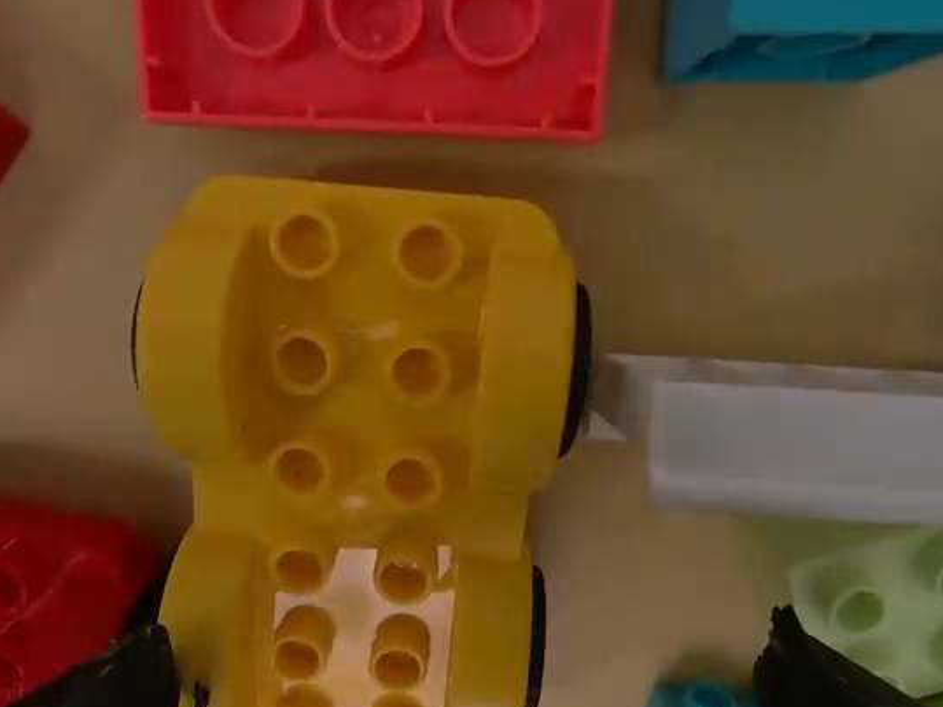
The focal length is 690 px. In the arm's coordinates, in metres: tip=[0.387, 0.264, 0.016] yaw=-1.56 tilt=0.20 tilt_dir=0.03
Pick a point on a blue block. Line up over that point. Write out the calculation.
Blue block: pixel (726, 35)
Where the gripper would land: (462, 658)
Error right in the picture: about 0.031 m
Error up in the picture: about 0.081 m
Picture right, in the arm's axes = (cos(yaw), sin(yaw)) = (cos(-1.56), sin(-1.56)) = (0.011, -1.000)
Picture up, in the arm's axes = (-sin(yaw), cos(yaw)) = (1.000, 0.011)
Move = error right * picture right + error up * picture up = 0.031 * (0.011, -1.000) + 0.081 * (1.000, 0.011) = (0.081, -0.030) m
New position = tip + move = (0.387, 0.264) + (0.081, -0.030) = (0.468, 0.234) m
Distance to move = sqrt(0.081^2 + (-0.030)^2) = 0.086 m
Lined up before the move (within 0.02 m)? 0.086 >= 0.02, so no
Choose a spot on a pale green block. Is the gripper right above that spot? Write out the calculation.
Pale green block: pixel (905, 599)
Where the gripper would land: (462, 658)
Error right in the picture: about 0.071 m
Error up in the picture: about 0.001 m
Picture right, in the arm's axes = (cos(yaw), sin(yaw)) = (cos(-1.56), sin(-1.56)) = (0.011, -1.000)
Picture up, in the arm's axes = (-sin(yaw), cos(yaw)) = (1.000, 0.011)
Move = error right * picture right + error up * picture up = 0.071 * (0.011, -1.000) + 0.001 * (1.000, 0.011) = (0.002, -0.071) m
New position = tip + move = (0.387, 0.264) + (0.002, -0.071) = (0.389, 0.193) m
Distance to move = sqrt(0.002^2 + (-0.071)^2) = 0.071 m
Lined up (within 0.02 m)? 0.071 >= 0.02, so no
